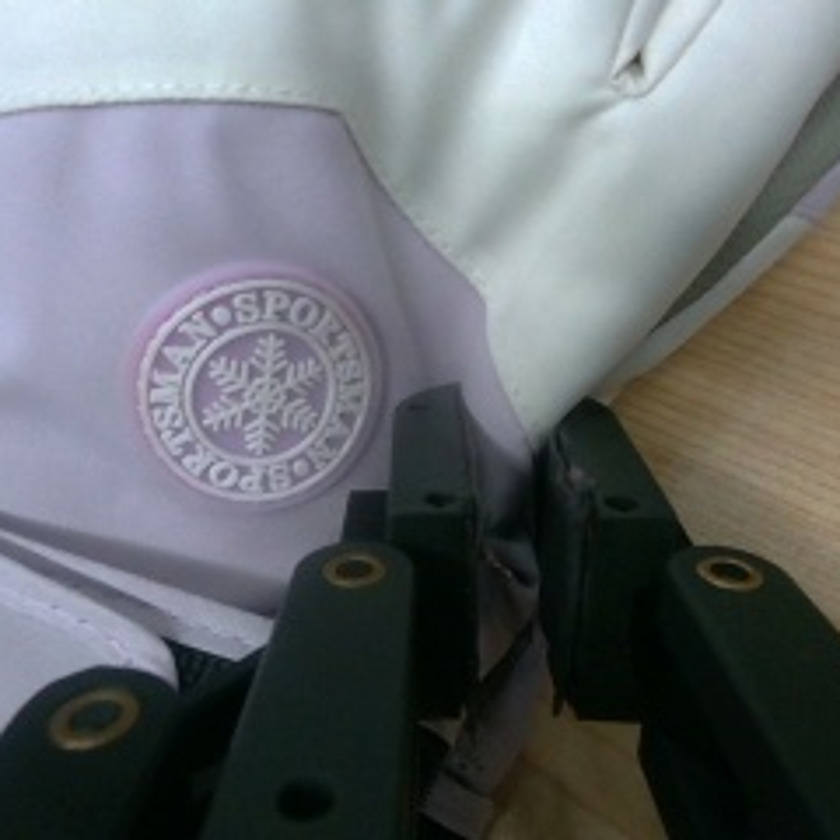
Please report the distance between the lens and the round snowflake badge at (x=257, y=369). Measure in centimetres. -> 8.7
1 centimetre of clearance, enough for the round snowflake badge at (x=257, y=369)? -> No
